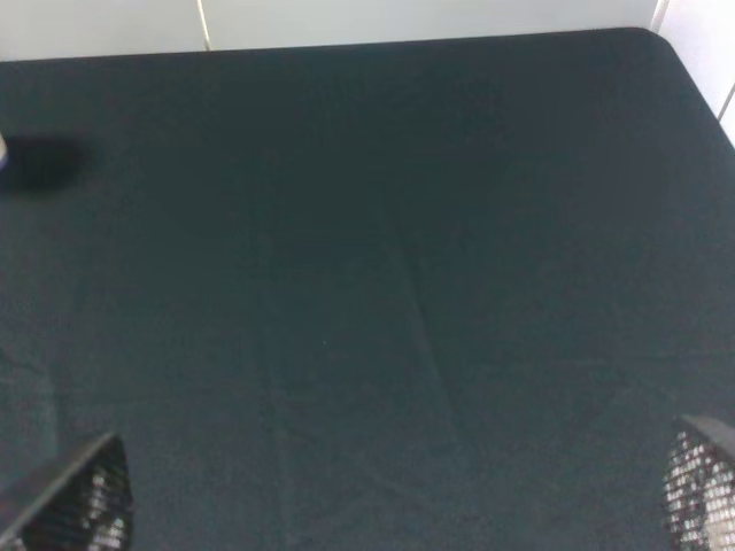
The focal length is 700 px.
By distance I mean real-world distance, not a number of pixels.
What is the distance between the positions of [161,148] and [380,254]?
20.0 centimetres

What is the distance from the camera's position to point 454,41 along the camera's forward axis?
649 mm

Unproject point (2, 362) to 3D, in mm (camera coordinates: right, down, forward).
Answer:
(-221, 51, 425)

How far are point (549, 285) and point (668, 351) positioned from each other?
0.273ft

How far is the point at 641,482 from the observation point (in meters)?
0.38

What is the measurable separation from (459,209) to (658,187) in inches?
6.02

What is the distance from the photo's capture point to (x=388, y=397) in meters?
0.41

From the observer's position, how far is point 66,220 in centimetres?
49.8

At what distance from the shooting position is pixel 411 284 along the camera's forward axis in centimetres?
46.7

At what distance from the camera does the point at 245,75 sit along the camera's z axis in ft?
2.00

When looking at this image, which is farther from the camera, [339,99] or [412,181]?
[339,99]

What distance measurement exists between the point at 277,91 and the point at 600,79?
0.918 feet

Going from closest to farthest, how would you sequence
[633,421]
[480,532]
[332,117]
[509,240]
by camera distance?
[480,532] → [633,421] → [509,240] → [332,117]

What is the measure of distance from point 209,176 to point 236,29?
167 millimetres

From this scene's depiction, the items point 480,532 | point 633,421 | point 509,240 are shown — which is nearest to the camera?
point 480,532

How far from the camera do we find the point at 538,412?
40.9 centimetres

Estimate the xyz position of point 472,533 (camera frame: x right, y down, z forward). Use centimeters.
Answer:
(5.3, 13.3, 36.6)

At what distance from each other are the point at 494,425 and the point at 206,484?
0.537ft

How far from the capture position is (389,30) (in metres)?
0.64

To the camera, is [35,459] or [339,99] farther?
[339,99]

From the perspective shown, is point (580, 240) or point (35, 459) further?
point (580, 240)

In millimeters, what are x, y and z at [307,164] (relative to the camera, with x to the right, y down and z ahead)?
(-49, -87, 541)

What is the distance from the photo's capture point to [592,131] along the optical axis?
570 mm
